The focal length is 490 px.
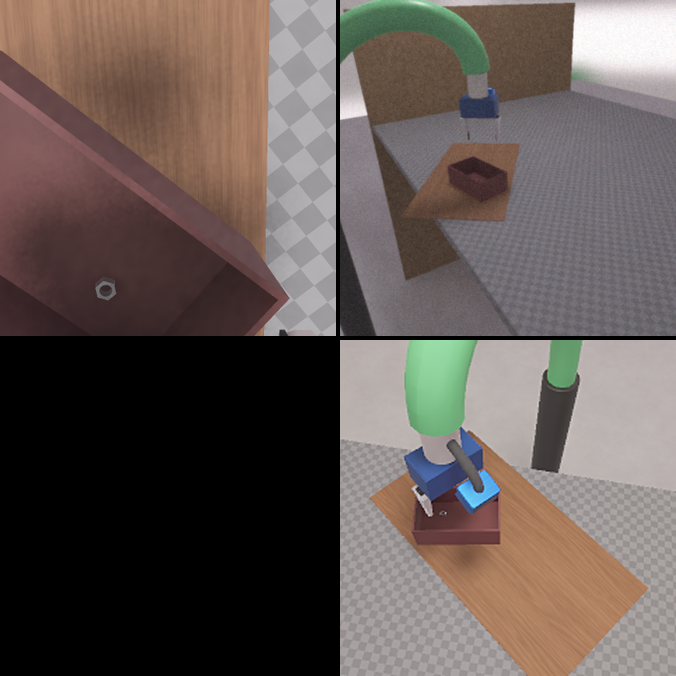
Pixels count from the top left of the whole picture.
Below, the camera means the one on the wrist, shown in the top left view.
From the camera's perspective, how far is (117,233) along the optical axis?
245 mm

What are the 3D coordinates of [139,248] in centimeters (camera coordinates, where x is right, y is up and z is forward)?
(-1.5, -4.1, 24.9)

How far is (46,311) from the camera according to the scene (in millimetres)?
246

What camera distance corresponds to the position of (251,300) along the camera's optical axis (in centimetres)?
21.8

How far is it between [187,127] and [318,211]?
0.083m

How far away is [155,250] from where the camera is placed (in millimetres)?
250

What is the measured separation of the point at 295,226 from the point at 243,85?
0.080 m

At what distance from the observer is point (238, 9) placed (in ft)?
0.744

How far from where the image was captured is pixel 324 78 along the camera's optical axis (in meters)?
0.242

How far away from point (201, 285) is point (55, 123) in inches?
5.02

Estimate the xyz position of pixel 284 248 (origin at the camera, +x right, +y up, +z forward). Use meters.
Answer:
(0.061, -0.042, 0.264)

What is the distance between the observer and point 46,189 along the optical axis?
0.770 feet

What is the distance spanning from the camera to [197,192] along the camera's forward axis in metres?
0.248
